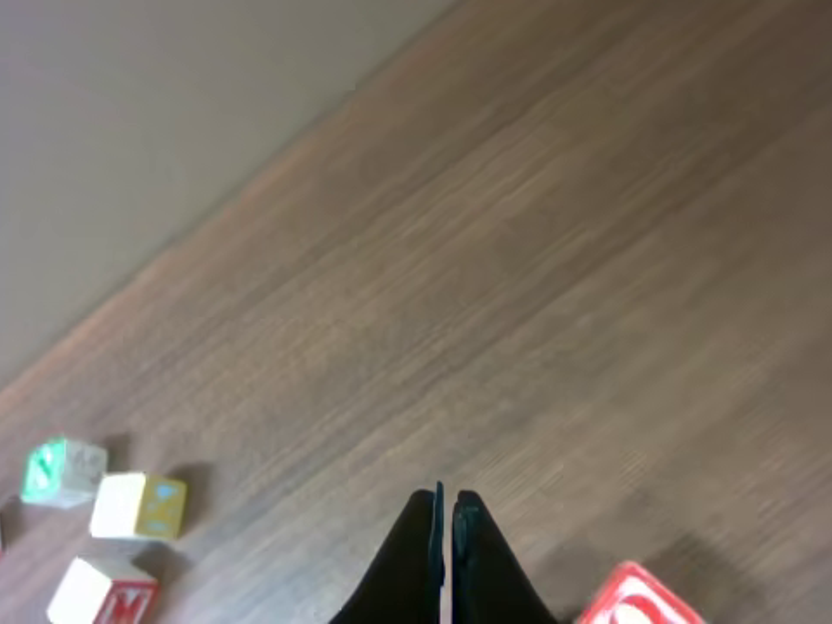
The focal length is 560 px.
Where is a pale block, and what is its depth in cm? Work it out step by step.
Location: (65, 467)
Opposite edges: (58, 507), (70, 441)
Size in the image = sqrt((70 - 58)^2 + (507 - 441)^2) = 67 px
Real size ≈ 4.0 cm
Distance = focal length * real size / size in the image = 560 * 4.0 / 67 = 33.4 cm
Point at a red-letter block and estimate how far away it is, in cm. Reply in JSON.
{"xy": [108, 591], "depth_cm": 27.1}
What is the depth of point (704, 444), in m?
0.23
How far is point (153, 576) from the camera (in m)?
0.30
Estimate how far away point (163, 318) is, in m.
0.39
